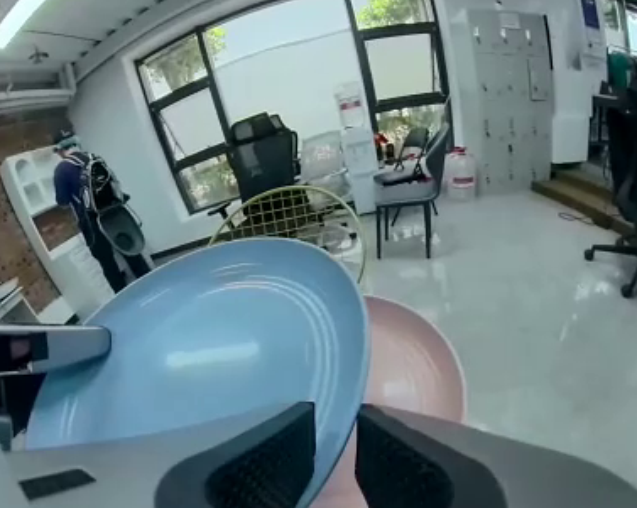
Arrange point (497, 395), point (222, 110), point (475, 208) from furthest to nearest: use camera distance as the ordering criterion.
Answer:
point (222, 110), point (475, 208), point (497, 395)

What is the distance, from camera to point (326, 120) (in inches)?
109.76

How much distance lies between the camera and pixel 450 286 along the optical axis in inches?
51.21

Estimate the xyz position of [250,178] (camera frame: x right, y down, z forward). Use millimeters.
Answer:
(-492, -556, 1830)

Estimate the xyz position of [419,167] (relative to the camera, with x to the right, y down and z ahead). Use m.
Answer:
(0.831, -0.729, 2.002)

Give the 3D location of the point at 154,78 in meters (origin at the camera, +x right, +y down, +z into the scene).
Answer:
(-2.063, -2.230, 2.641)

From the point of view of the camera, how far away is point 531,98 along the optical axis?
1.822 meters

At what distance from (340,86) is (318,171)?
0.866 m

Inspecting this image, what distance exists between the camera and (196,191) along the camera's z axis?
10.763 feet

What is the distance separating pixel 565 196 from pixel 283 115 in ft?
9.907

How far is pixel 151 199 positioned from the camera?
3.078m

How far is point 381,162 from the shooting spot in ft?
8.901

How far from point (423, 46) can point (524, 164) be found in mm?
1706

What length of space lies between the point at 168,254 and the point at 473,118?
403.6 centimetres

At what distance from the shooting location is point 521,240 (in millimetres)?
1480

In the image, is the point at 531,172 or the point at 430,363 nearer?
the point at 430,363

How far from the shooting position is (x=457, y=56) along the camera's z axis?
6.627 ft

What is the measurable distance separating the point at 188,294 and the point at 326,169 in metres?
2.130

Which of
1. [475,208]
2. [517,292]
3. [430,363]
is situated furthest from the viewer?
[475,208]

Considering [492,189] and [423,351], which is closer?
[423,351]

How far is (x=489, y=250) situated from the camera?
1.484 metres

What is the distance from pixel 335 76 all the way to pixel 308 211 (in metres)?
1.923

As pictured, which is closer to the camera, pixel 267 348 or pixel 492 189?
pixel 267 348
